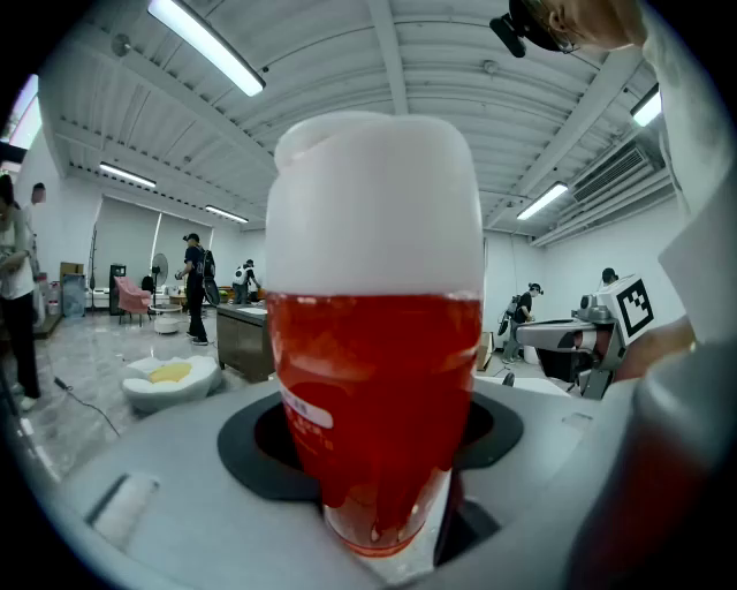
Between point (514,246) and point (218,388), the greater distance from the camera belongs to point (514,246).
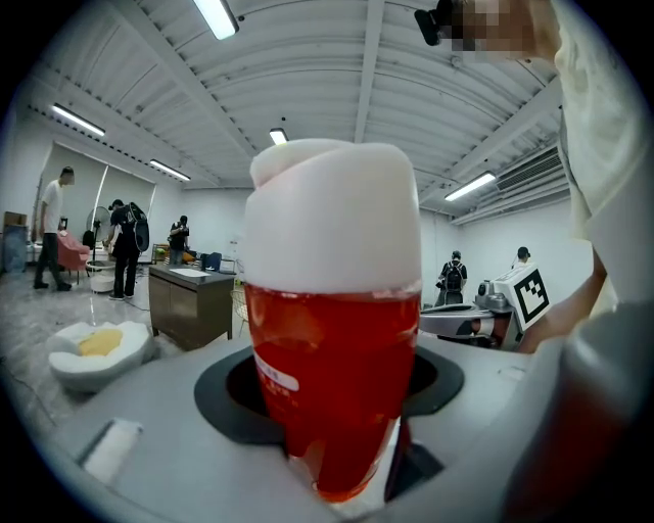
Between point (457,198) and point (227,224), the greater distance from the camera belongs to point (227,224).
